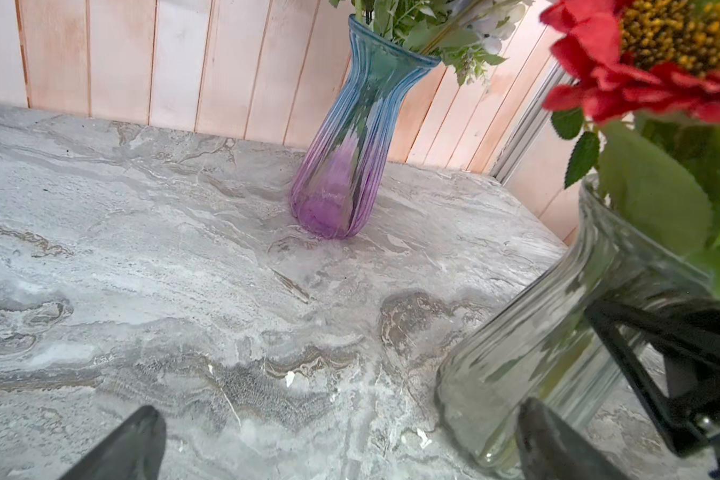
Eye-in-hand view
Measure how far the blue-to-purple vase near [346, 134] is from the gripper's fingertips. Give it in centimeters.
31.5 centimeters
